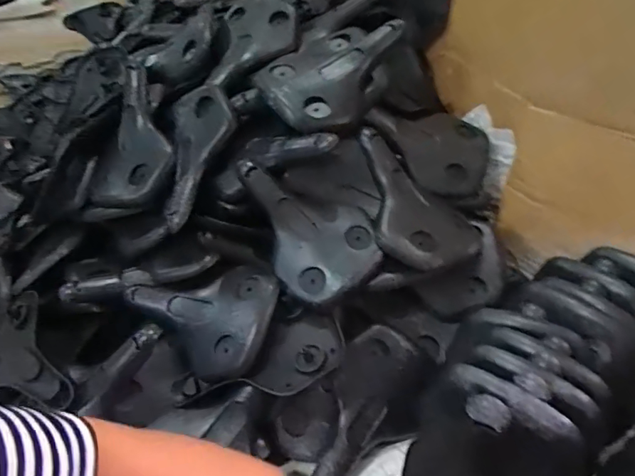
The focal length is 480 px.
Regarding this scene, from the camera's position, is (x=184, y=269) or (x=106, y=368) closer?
(x=106, y=368)

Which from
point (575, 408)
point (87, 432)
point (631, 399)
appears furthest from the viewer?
point (631, 399)

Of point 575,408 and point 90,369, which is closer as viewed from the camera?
point 575,408

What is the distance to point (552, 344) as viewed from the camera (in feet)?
1.850

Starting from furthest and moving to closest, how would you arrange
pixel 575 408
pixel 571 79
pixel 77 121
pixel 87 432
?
pixel 77 121
pixel 571 79
pixel 575 408
pixel 87 432

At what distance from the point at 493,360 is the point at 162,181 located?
550mm

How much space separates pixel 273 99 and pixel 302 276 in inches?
10.83

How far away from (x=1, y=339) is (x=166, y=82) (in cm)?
52.0

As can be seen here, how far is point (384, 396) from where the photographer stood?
69.4 cm

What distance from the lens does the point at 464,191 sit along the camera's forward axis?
0.797 m

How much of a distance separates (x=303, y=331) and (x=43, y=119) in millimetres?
880

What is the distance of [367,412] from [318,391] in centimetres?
7.5

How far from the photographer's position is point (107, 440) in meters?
0.343

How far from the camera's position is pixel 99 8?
1560 mm

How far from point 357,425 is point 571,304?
329mm

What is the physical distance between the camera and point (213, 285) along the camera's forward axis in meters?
0.724

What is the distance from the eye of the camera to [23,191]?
1037mm

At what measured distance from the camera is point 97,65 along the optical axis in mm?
977

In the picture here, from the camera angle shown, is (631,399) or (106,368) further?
(106,368)

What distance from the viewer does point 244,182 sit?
73.7 cm

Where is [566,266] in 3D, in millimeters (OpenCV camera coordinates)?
(354, 40, 696)

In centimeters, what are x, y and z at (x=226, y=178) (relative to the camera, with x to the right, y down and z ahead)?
(-14.0, -9.2, 74.4)

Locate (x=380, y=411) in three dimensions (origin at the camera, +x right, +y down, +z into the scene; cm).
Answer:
(9.0, 24.7, 69.2)
